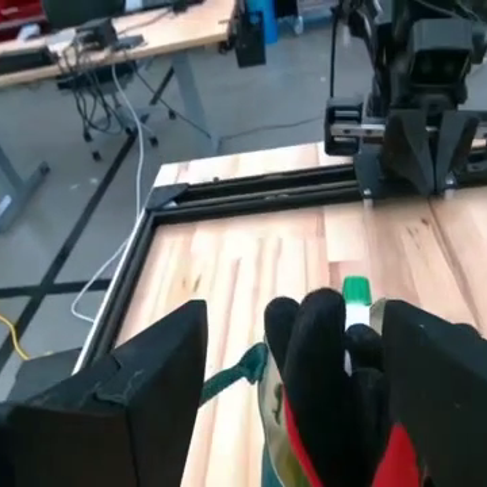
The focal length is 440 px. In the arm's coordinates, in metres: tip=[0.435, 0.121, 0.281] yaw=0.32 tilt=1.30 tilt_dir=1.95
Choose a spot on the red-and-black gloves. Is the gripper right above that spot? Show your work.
Red-and-black gloves: pixel (330, 386)
Going straight down, the gripper lands at: (333, 469)
Error right in the picture ≈ 0.004 m
Error up in the picture ≈ 0.018 m
Picture right, in the arm's axes = (cos(yaw), sin(yaw)) = (cos(0.32), sin(0.32)) = (0.949, 0.315)
Picture up, in the arm's axes = (-sin(yaw), cos(yaw)) = (-0.315, 0.949)
Move = error right · picture right + error up · picture up = 0.004 · (0.949, 0.315) + 0.018 · (-0.315, 0.949) = (-0.002, 0.018) m
Goal = tip + move = (0.435, 0.121) + (-0.002, 0.018) = (0.433, 0.139) m
Length of the move = √((-0.002)² + 0.018²) = 0.018 m
Lined up (within 0.02 m)? 0.018 < 0.02, so yes
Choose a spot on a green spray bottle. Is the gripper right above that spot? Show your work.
Green spray bottle: pixel (356, 294)
Going straight down, the gripper lands at: (333, 469)
Error right in the picture ≈ 0.023 m
Error up in the picture ≈ 0.082 m
Picture right, in the arm's axes = (cos(yaw), sin(yaw)) = (cos(0.32), sin(0.32)) = (0.949, 0.315)
Picture up, in the arm's axes = (-sin(yaw), cos(yaw)) = (-0.315, 0.949)
Move = error right · picture right + error up · picture up = 0.023 · (0.949, 0.315) + 0.082 · (-0.315, 0.949) = (-0.004, 0.085) m
Goal = tip + move = (0.435, 0.121) + (-0.004, 0.085) = (0.431, 0.206) m
Length of the move = √((-0.004)² + 0.085²) = 0.085 m
Lined up (within 0.02 m)? 0.085 ≥ 0.02, so no
